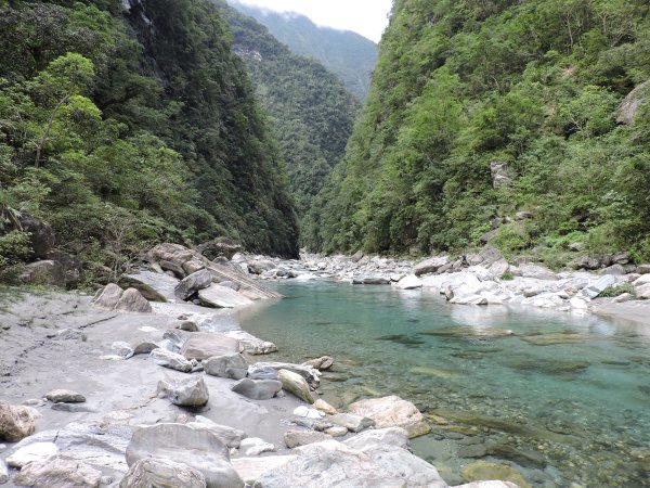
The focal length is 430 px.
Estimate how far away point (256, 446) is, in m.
3.35
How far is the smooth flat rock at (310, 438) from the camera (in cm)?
357.4
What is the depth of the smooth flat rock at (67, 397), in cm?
359.6
